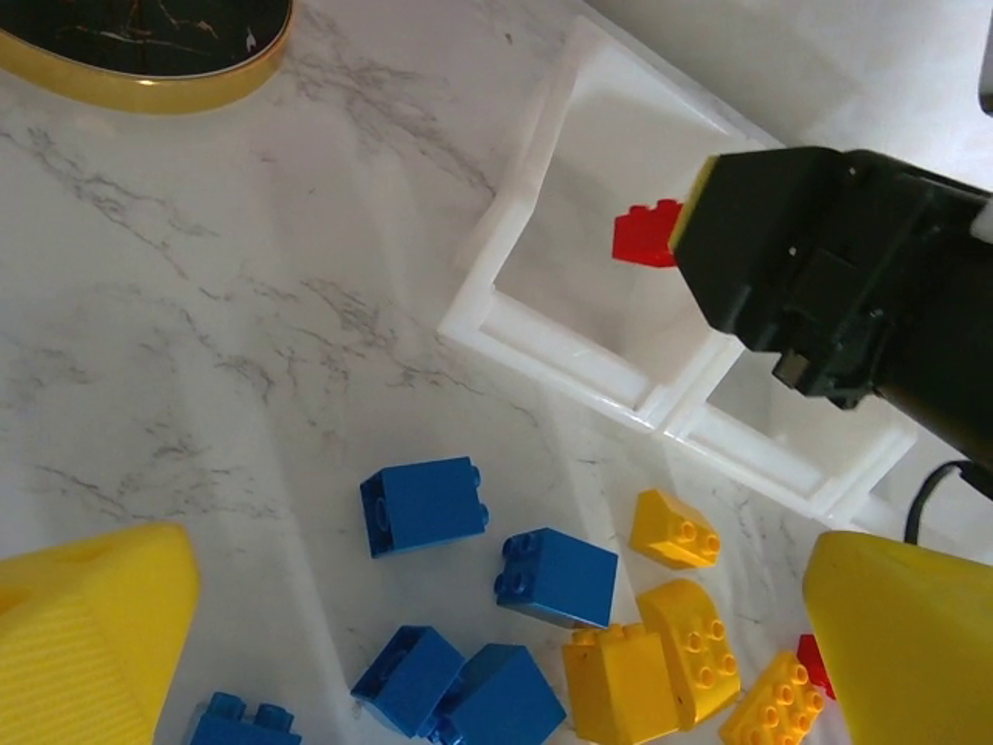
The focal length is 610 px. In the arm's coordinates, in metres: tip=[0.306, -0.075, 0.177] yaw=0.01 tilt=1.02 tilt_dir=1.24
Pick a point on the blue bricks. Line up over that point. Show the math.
Blue bricks: at (422, 505)
Spot straight below the gripper: (291, 602)
Gap right in the image ≈ 0.038 m
Gap up in the image ≈ 0.036 m
Image right, in the arm's axes = (cos(yaw), sin(yaw)) = (cos(0.01), sin(0.01)) = (1.000, 0.010)
Image up, in the arm's axes = (-sin(yaw), cos(yaw)) = (-0.010, 1.000)
Move = gap right × image right + gap up × image up = 0.038 × (1.000, 0.010) + 0.036 × (-0.010, 1.000) = (0.038, 0.036) m
Goal = tip + move = (0.306, -0.075) + (0.038, 0.036) = (0.344, -0.039) m
Distance to move = √(0.038² + 0.036²) = 0.052 m
Lined up already (within 0.02 m)? 0.052 ≥ 0.02, so no
